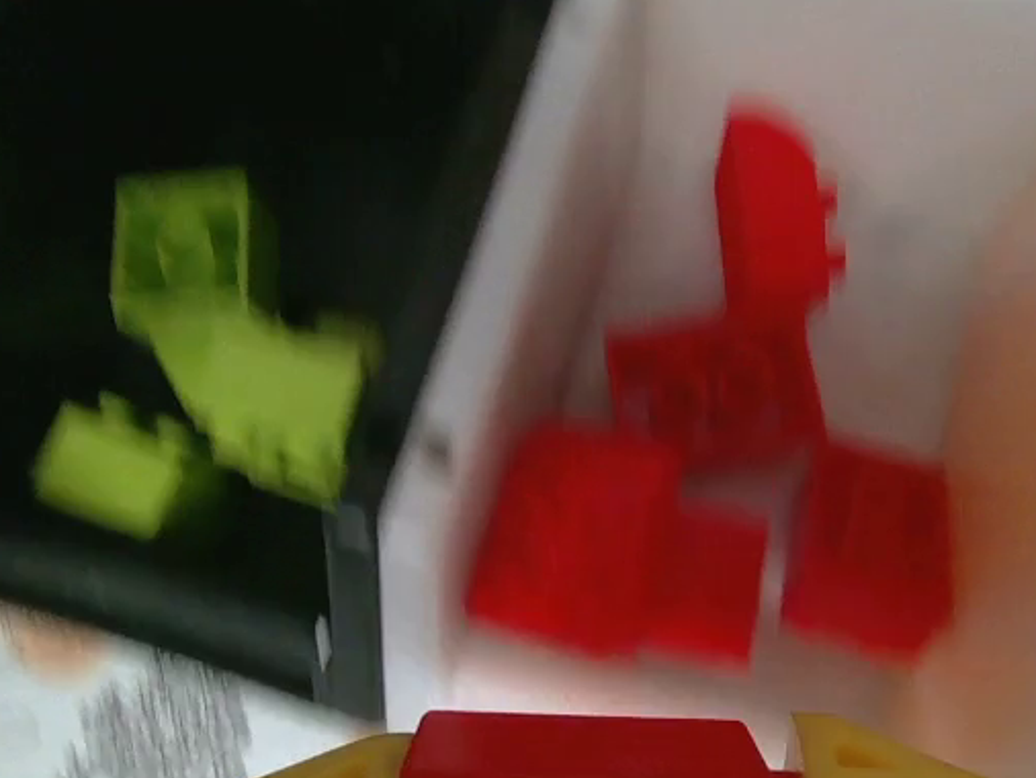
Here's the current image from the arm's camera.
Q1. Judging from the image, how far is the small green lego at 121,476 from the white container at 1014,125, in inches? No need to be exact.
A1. 8 in

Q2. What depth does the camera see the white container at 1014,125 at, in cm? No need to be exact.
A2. 17 cm

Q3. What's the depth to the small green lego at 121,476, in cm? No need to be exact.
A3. 18 cm

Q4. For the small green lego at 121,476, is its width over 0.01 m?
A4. yes

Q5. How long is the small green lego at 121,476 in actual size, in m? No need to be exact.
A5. 0.04 m

